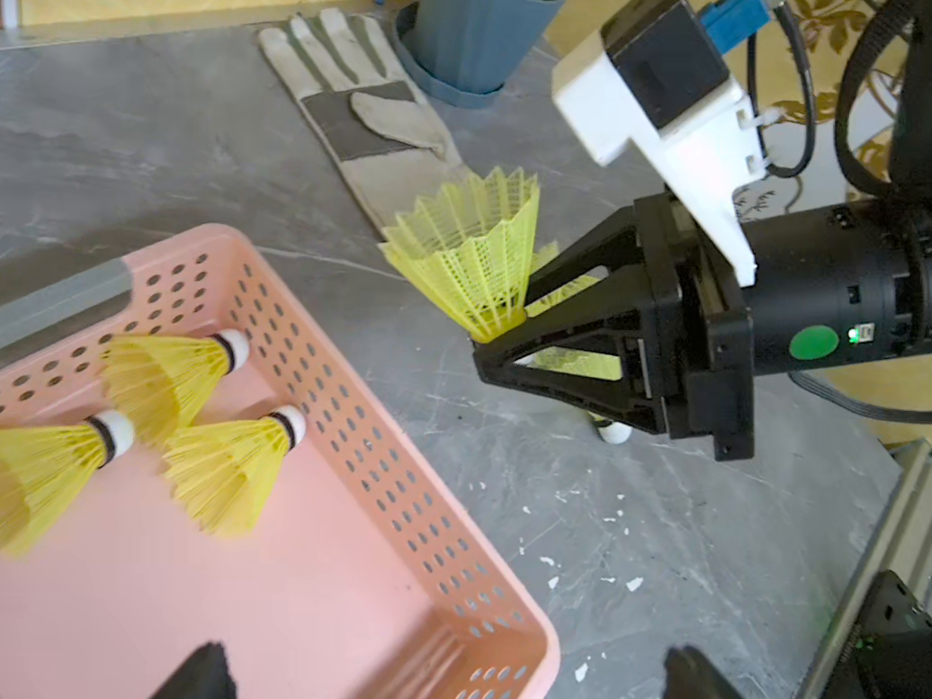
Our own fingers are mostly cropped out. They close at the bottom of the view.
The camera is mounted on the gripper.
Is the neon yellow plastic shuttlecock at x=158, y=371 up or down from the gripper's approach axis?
down
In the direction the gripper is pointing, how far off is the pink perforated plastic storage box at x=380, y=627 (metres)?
0.185
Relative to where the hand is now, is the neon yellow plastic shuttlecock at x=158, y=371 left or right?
left
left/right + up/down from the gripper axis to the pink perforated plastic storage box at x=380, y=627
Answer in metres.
0.033 left; 0.217 down
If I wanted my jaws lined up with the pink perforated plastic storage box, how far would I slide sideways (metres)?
0.033 left
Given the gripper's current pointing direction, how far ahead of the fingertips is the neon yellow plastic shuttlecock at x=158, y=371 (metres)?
0.225
